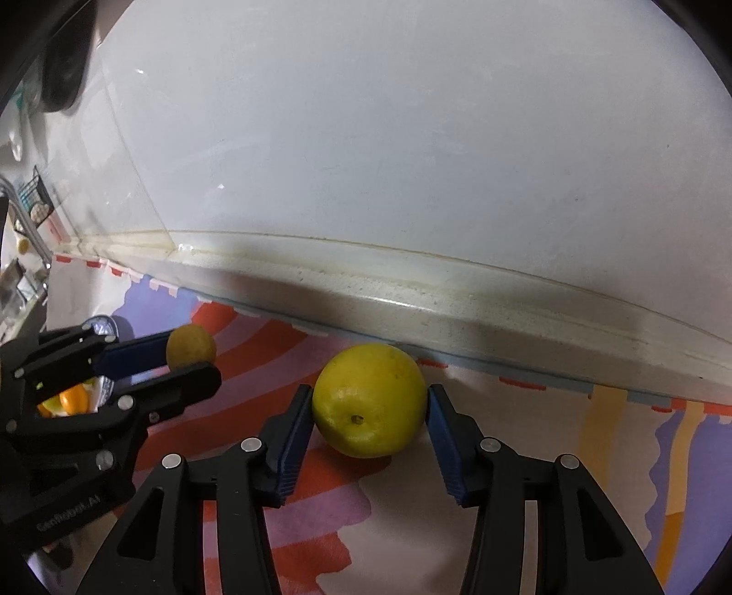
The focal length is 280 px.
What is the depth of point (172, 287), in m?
0.211
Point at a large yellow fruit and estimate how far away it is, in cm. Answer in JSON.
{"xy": [369, 395], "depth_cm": 9.5}
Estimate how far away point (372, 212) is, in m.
0.112
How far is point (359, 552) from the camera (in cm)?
9.3
